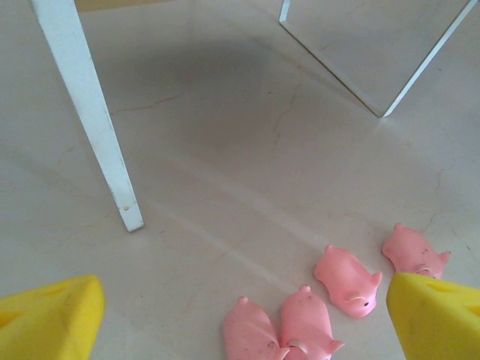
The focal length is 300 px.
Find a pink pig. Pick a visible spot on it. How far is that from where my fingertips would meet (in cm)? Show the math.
Where the fingertips would meet: pixel (245, 289), depth: about 9.4 cm
Pink pig: pixel (352, 288), depth: about 18.6 cm
Ahead = object depth - fingertip depth = 18.6 - 9.4 = 9.2 cm
Right of the fingertips: about 7.0 cm
Down from the fingertips: about 3.4 cm
Total distance = sqrt(ahead^2 + right^2 + down^2) = sqrt(9.2^2 + 7.0^2 + 3.4^2) = 12.0 cm
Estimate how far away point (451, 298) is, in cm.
7.2
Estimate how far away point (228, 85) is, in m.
0.319
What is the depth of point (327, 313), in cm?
17.8
